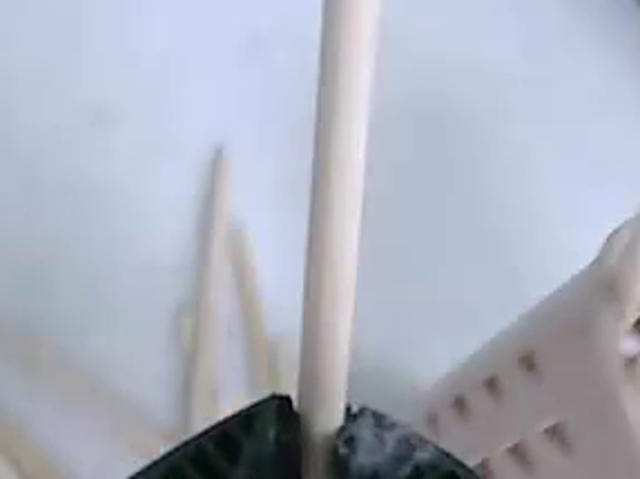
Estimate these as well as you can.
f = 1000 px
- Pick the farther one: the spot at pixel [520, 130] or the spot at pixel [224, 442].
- The spot at pixel [520, 130].
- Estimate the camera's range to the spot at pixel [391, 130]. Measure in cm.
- Approximately 36.2 cm.
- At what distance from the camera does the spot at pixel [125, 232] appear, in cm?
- Approximately 31.4 cm.
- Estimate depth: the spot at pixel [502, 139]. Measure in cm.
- Approximately 37.8 cm.
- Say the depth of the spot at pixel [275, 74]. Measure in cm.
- Approximately 35.1 cm.
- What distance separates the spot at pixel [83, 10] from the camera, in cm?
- Approximately 33.3 cm.
